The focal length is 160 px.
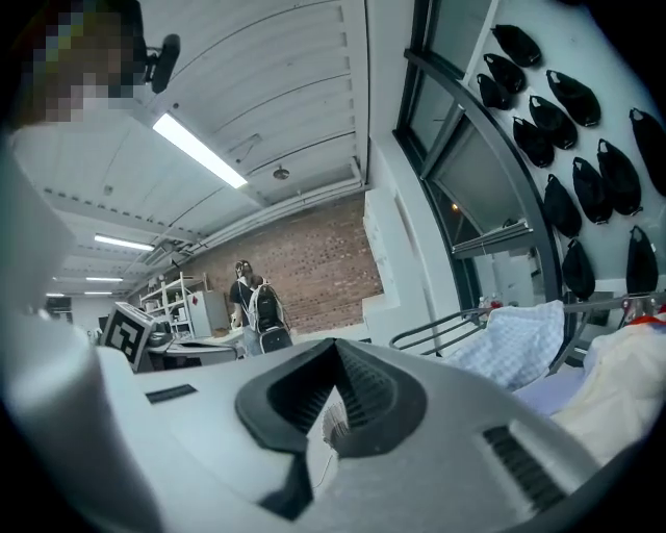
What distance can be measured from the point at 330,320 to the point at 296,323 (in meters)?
0.623

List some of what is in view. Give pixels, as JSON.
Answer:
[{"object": "blue checked shirt", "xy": [515, 334]}]

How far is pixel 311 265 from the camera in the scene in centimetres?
264.9

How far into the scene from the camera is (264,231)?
2846 mm

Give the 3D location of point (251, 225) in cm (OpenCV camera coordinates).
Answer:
(-155.4, -66.7, 267.5)

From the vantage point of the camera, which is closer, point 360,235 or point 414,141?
point 414,141

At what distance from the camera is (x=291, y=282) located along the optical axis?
2680 millimetres

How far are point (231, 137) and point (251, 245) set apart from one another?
6.479ft

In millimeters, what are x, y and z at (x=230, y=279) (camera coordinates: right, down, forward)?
(-2163, 378, 2888)

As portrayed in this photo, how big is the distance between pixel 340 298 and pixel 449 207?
1.961 m

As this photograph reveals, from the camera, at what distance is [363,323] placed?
2.429 metres

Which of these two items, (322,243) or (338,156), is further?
(322,243)

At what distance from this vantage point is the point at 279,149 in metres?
1.690

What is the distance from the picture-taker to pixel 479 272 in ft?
3.837

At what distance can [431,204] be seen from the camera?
132.6cm

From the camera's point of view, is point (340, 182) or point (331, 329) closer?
point (340, 182)

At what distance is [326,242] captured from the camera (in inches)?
104.13

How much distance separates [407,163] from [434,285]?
1271 mm
